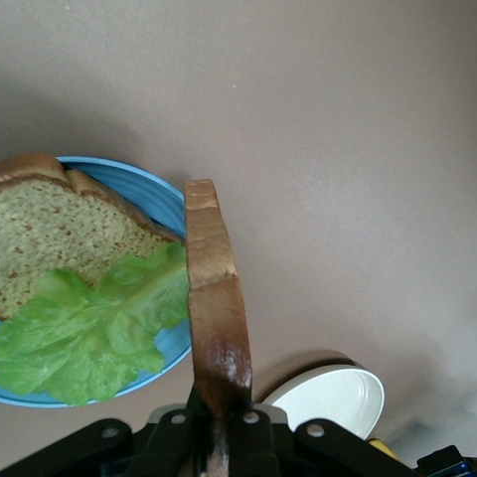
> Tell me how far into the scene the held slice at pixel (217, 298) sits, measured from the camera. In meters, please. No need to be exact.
I'd estimate 0.12 m.
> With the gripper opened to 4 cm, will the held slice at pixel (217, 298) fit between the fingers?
Yep.
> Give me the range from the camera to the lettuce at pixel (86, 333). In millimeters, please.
About 267 mm from the camera.
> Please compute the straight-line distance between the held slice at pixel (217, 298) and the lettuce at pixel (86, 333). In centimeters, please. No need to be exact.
About 18 cm, straight-line.
